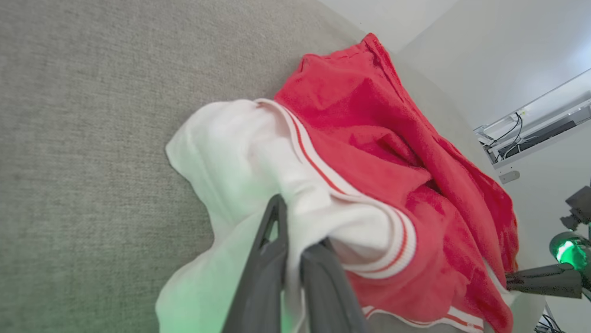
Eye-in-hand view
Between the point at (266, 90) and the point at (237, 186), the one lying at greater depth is the point at (266, 90).
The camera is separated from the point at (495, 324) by 263mm.
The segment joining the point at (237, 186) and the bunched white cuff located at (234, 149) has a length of 15mm.
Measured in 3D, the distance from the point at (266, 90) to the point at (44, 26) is 117mm.
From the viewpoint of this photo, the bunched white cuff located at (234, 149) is 120mm away.
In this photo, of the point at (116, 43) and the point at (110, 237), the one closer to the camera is the point at (110, 237).
